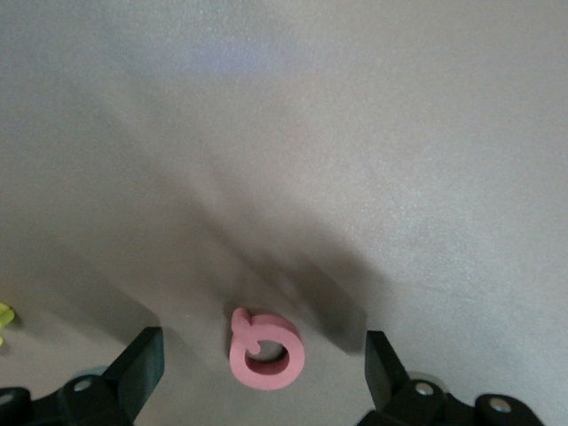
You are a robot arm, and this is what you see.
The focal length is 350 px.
Next: point (228,184) or point (326,396), which is closer to the camera?
Answer: Point (228,184).
Tell me the distance from the camera to point (401,303).
Answer: 0.148 m.
how far between point (326,396) and point (219,340)
Answer: 0.057 m.
Give me the range from the camera to point (219,340).
Answer: 0.150 m.
Not the pixel distance, the real one: how far is point (321,122) from point (60,311)?
Answer: 0.134 m.
